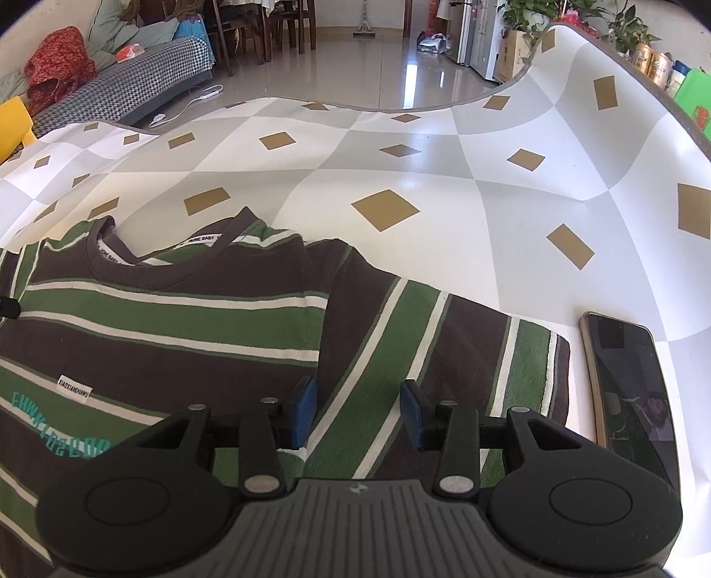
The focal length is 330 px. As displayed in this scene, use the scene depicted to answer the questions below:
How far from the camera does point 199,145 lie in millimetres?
415

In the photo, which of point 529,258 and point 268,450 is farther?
point 529,258

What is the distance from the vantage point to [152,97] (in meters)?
1.140

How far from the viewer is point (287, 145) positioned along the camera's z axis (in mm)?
412

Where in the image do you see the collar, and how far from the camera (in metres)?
(202, 242), 0.235 metres

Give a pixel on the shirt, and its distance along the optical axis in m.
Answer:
(177, 311), 0.200 m

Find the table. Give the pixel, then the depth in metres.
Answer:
(444, 187), 0.299 metres

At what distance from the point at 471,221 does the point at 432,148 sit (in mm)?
217

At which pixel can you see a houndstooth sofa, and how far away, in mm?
(133, 89), 986 mm

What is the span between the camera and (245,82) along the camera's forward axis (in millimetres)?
1559

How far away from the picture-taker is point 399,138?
1.460 ft

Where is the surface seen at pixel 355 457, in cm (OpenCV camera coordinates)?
(-0.1, 7.1, 14.7)

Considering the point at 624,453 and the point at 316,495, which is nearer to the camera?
the point at 316,495

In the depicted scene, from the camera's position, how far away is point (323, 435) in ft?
0.501

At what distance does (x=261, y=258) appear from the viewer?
0.728 ft

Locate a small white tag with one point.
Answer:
(73, 384)

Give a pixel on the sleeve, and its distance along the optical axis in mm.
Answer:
(422, 347), 184 mm

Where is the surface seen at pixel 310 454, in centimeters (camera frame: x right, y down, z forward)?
(-2.2, 6.9, 14.5)

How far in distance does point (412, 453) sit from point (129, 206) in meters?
0.383

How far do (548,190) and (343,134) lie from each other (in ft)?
1.014

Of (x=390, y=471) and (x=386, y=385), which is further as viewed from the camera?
(x=386, y=385)

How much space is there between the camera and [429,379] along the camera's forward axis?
17.1 cm

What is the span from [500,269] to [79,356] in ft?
1.030
